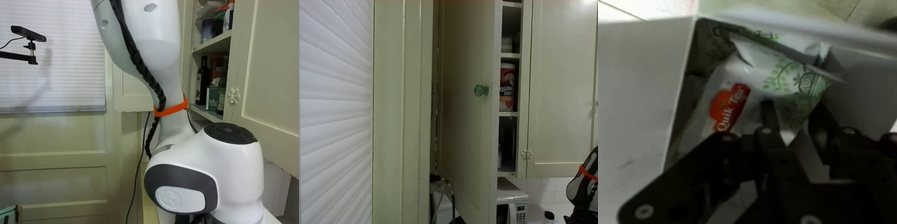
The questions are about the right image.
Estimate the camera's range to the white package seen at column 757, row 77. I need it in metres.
0.155

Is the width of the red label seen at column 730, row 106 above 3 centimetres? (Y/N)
N

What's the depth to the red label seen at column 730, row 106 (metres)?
0.152

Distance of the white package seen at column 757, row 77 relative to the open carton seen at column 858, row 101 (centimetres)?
6.0

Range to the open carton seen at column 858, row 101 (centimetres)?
15.8

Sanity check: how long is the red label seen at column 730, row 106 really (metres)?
0.029

